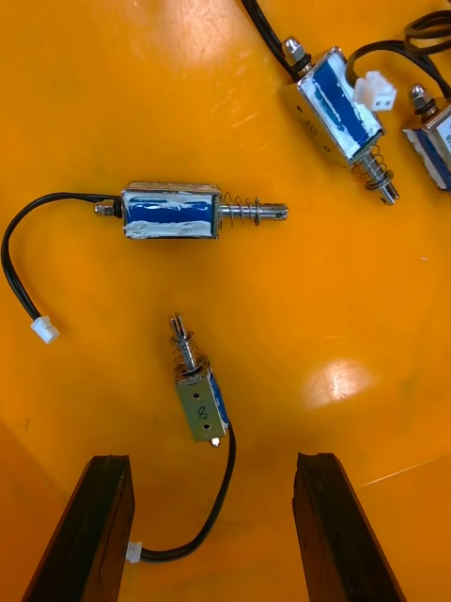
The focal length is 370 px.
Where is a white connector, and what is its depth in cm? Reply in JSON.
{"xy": [373, 90], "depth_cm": 10.2}
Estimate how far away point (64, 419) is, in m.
0.158
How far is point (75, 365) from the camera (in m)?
0.148
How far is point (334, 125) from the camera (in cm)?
10.8
